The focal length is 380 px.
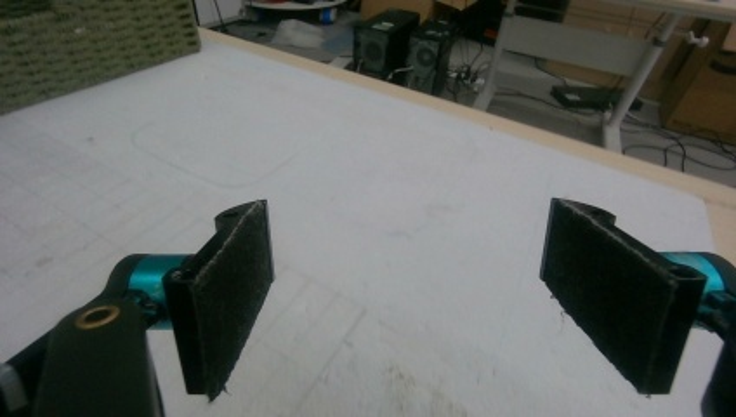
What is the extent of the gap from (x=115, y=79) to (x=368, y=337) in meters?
0.419

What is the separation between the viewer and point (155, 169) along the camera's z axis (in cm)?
30.5

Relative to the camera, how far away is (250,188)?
0.295 m

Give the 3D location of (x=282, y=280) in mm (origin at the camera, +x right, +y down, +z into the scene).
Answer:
(-52, 44, 232)

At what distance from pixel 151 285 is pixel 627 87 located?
1.936 m

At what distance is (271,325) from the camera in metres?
0.208

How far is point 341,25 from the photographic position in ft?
9.193

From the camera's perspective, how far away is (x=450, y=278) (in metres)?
0.241

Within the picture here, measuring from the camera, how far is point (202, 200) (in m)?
0.281

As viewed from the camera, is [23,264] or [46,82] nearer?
[23,264]

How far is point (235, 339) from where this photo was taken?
78 mm

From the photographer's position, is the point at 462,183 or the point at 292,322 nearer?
the point at 292,322

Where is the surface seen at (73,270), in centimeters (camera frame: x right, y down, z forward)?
(-17.7, 3.7, 22.6)

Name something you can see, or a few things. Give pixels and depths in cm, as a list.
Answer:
- basket [87,44]: 38.7 cm

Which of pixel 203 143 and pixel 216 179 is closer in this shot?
pixel 216 179

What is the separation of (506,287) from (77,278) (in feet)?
0.857

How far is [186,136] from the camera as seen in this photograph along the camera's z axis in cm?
34.6

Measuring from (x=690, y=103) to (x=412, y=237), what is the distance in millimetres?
2129
